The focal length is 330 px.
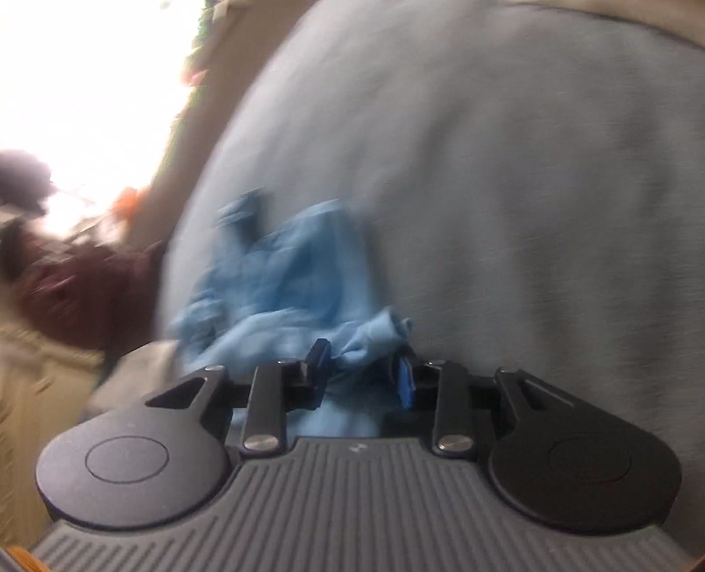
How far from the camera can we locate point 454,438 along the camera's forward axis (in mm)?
61

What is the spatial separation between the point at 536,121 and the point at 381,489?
0.18m

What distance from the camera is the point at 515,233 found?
13.6cm

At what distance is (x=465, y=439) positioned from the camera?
0.06 metres

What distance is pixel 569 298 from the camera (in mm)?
109

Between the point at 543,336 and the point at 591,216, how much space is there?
5.5cm

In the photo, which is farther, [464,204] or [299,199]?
[299,199]

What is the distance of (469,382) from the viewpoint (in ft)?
0.28

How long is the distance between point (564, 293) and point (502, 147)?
90 millimetres

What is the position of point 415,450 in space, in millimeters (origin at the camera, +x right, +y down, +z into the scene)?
(11, 32, 59)

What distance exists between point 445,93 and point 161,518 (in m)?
0.26

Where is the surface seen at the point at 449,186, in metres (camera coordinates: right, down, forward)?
(0.051, -0.060, 0.175)

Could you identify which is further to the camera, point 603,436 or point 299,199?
point 299,199

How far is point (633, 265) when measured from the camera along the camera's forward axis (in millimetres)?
91

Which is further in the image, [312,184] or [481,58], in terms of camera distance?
[312,184]

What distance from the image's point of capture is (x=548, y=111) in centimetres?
13.4

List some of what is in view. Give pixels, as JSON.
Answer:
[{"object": "shirt", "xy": [287, 281]}, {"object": "bright window", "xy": [88, 66]}]

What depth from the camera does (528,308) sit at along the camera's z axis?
12.2 cm
